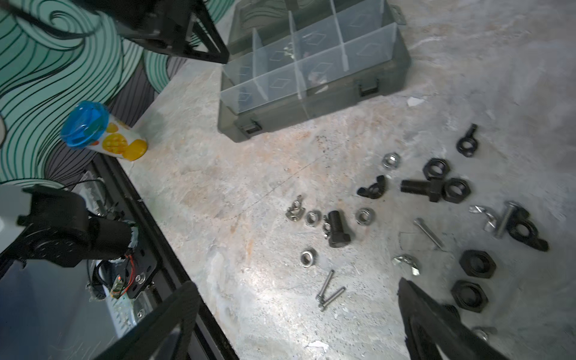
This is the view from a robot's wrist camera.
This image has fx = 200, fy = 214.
Input: I'm curious how wide the blue-lidded tub seen at (102,133) is.
Output: 83 mm.
Input: Tell me how far into the scene the silver nut seen at (308,257) sits, measured from the camera.
Output: 268 mm.
Input: Range to the black bolt seen at (337,227)?
Output: 254 mm.
Input: Taking depth into account, what's the distance between the blue-lidded tub seen at (102,133) and the black bolt seen at (337,227)?
Output: 468 mm.
